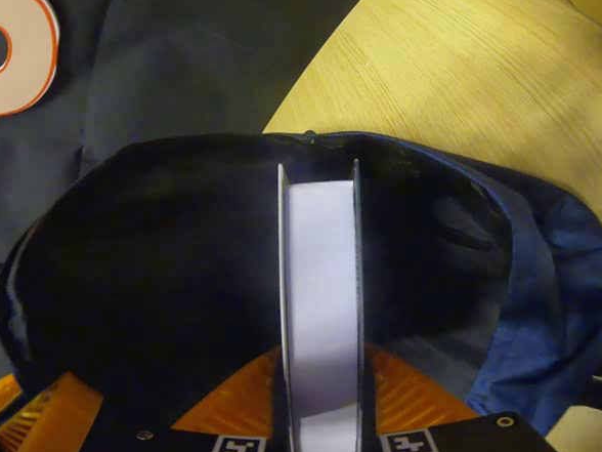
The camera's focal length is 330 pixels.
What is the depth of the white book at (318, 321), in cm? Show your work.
Actual size ~ 3.2 cm
Endpoints: (282, 322), (362, 320)
Size in pixels = sqrt((362 - 282)**2 + (322 - 320)**2) = 80 px
Depth = focal length * actual size / size in pixels = 330 * 3.2 / 80 = 13.2 cm
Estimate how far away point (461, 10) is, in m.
0.267
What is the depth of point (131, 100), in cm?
38.6
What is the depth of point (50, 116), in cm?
34.7
